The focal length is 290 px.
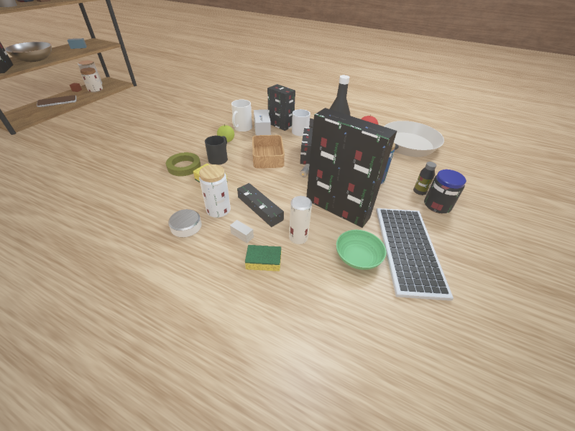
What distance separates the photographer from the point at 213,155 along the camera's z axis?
103.9 centimetres

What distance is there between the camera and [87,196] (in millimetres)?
921

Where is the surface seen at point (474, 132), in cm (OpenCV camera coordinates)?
(83.5, -37.0, 131.0)

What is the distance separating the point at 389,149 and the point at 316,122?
194mm

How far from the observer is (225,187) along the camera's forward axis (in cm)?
81.3

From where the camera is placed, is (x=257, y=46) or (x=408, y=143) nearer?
(x=408, y=143)

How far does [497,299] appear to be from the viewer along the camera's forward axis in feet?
2.280

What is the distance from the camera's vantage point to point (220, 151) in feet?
3.392

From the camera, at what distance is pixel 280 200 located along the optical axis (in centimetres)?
93.5

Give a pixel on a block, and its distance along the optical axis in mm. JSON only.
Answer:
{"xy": [241, 231], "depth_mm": 786}

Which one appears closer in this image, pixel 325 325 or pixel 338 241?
pixel 325 325

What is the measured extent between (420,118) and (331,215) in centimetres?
84.4

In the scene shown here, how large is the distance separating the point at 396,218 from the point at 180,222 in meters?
0.616

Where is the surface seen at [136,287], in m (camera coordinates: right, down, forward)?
(-0.354, 0.170, 0.691)

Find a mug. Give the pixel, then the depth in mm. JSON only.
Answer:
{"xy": [300, 121], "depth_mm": 1196}

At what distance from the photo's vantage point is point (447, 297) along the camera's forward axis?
2.234 feet

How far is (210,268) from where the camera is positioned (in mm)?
737

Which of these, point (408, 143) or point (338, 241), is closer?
point (338, 241)

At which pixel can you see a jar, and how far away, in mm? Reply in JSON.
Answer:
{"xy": [215, 190], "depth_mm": 794}

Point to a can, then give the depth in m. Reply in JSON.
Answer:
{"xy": [185, 223], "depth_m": 0.800}

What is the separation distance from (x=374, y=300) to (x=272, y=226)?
1.107ft
